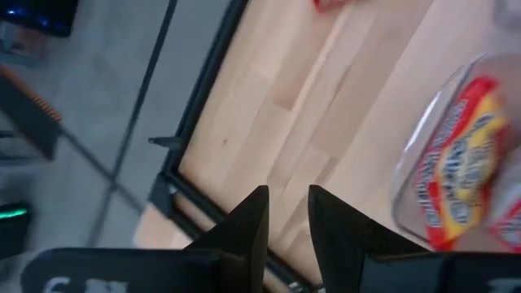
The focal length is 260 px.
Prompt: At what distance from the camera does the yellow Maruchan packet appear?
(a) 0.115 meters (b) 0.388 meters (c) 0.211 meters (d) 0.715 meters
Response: (c)

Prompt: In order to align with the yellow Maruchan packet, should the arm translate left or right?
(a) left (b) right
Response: (b)

